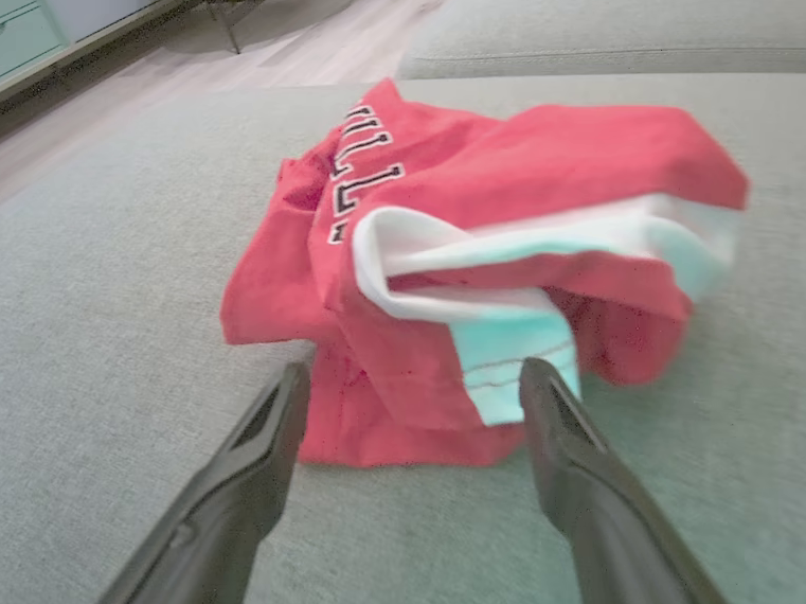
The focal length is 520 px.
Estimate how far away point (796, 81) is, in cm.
31.5
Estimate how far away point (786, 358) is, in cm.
17.6
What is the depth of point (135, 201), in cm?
37.4
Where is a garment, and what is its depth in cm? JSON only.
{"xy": [478, 242], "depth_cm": 12.7}
